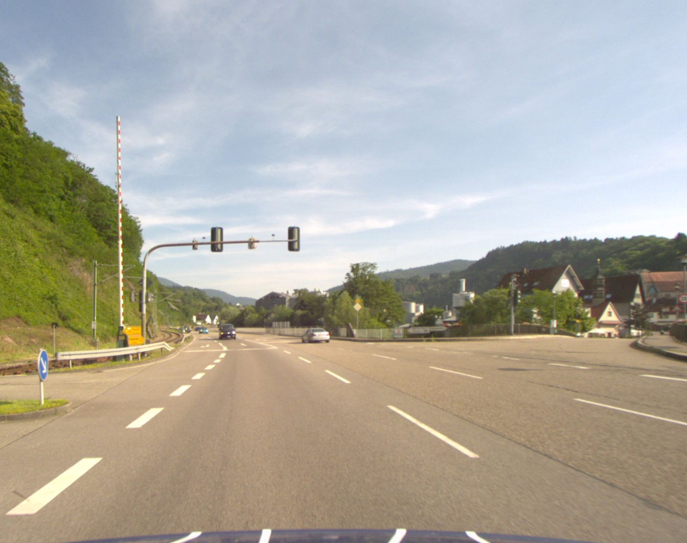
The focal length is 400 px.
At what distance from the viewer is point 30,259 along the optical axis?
113 ft

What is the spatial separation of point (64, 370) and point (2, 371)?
3.22m

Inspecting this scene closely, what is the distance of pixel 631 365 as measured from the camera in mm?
14650

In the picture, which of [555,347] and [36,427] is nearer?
[36,427]

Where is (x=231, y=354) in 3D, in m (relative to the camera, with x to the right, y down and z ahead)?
(-6.58, 4.77, 21.83)

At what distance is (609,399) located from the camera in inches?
348

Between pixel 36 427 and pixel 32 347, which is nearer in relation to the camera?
pixel 36 427

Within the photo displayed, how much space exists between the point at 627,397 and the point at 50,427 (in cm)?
1124

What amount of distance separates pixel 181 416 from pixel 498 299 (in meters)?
74.4

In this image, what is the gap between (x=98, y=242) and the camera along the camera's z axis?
5529 cm

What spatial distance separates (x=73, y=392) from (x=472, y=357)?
49.7 ft

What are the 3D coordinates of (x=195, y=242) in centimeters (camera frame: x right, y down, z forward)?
(-793, -160, 2039)

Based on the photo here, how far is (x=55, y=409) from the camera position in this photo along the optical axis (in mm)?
6707

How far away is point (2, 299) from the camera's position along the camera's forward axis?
26236 mm

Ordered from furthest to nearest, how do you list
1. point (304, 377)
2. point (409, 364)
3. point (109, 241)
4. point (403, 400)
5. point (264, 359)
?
point (109, 241), point (264, 359), point (409, 364), point (304, 377), point (403, 400)

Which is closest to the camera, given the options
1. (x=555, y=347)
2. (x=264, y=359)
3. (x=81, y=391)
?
(x=81, y=391)

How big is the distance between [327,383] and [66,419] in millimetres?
6481

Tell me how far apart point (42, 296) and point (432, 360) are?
3348 cm

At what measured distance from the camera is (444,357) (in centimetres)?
1768

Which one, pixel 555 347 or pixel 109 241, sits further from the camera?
pixel 109 241

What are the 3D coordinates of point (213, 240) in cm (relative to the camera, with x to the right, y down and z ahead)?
(-703, -167, 2072)

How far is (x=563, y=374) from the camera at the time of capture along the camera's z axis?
1258cm

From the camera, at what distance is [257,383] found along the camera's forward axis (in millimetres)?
10843
